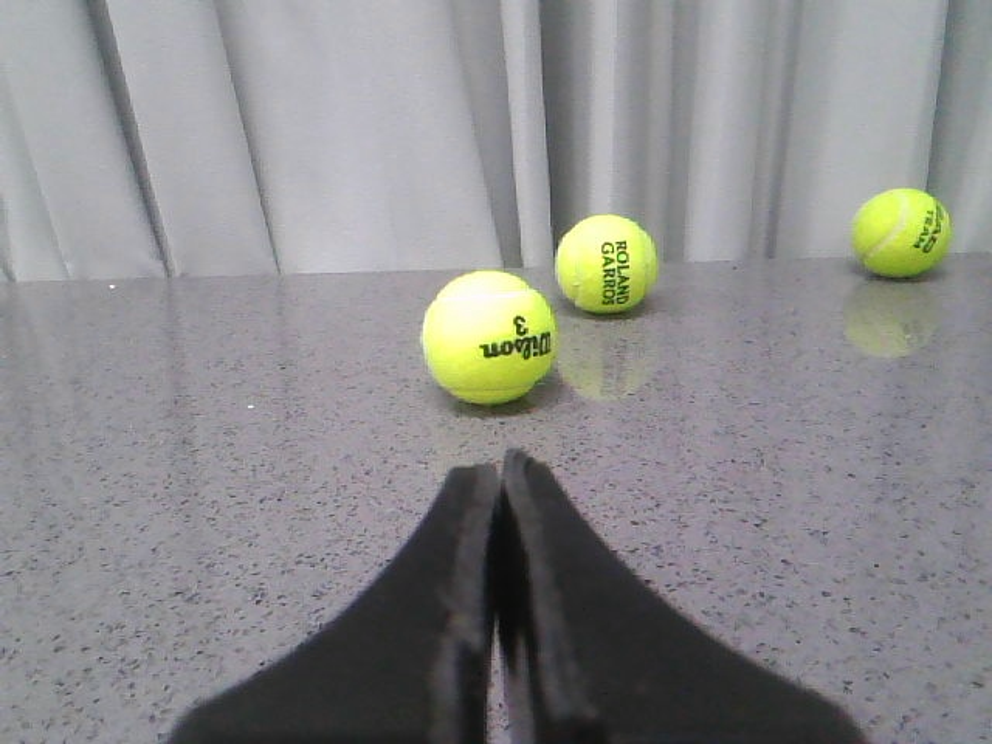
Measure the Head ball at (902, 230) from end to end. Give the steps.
Physical size ≈ 6.5 cm
Edge pixels: (902, 188), (902, 278)
Size in pixels = 278 − 188 = 90 px
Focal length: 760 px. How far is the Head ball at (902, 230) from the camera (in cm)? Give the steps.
Depth = focal length × physical size / size in pixels = 760 × 6.5 / 90 = 54.9 cm
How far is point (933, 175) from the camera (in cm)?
63.4
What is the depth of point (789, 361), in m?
0.435
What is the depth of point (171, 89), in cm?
61.4
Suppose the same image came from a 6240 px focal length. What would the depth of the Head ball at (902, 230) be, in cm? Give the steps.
Depth = focal length × physical size / size in pixels = 6240 × 6.5 / 90 = 450.7 cm
